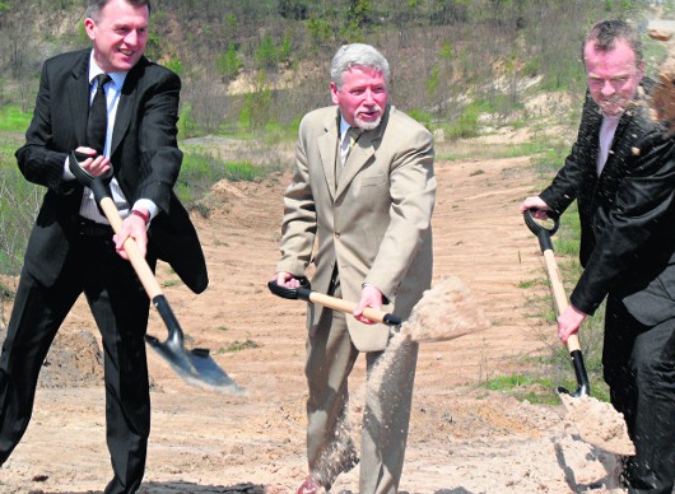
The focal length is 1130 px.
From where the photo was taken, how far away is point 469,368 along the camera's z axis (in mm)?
9381

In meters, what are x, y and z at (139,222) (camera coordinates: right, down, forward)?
(-0.73, -0.09, 4.19)

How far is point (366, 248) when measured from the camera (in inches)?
188

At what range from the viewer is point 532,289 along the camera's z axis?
12410 millimetres

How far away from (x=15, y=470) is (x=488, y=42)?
1936 inches

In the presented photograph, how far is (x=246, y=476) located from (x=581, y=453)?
1695 mm

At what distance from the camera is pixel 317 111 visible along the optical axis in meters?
4.98

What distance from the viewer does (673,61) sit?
426 cm

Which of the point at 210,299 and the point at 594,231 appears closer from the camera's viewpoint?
the point at 594,231

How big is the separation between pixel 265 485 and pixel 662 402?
6.51ft

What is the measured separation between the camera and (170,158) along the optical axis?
4397 mm

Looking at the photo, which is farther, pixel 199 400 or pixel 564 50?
pixel 564 50

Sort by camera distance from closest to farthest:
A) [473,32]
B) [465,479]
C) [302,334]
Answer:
[465,479], [302,334], [473,32]

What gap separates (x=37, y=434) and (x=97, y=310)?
254 centimetres

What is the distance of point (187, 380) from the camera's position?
4109 millimetres

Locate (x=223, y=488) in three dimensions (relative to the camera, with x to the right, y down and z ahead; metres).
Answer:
(-0.55, 1.17, 5.53)

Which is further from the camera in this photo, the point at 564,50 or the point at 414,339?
the point at 564,50

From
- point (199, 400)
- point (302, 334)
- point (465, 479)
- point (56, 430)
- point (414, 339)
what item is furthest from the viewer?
point (302, 334)

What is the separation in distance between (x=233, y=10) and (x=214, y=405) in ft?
187

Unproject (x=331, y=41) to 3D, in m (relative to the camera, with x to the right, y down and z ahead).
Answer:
(-0.30, -10.61, 58.38)

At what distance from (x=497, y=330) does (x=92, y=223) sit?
674cm

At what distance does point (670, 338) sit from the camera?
4733mm

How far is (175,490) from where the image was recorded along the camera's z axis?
17.7 ft
